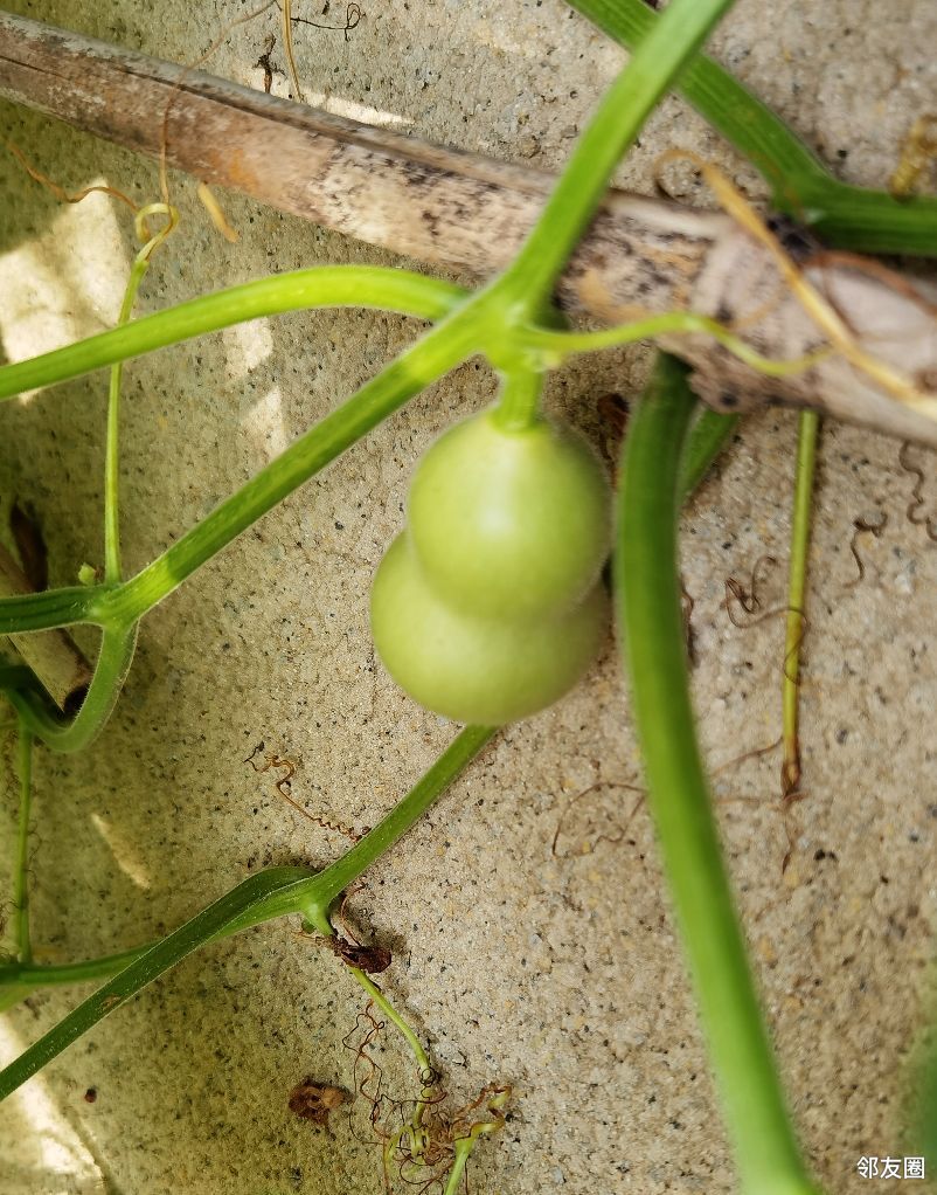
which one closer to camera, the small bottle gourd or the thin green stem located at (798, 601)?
The small bottle gourd, it seems.
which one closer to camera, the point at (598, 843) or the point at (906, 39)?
The point at (906, 39), it seems.
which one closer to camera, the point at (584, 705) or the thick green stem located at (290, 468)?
The thick green stem located at (290, 468), it seems.
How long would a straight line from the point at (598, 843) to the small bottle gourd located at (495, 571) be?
Looks like 11 cm.
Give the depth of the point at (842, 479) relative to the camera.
The depth is 32 cm.
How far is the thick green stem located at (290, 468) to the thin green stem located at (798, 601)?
I'd say 10 cm.
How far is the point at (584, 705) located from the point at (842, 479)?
About 7 cm apart.
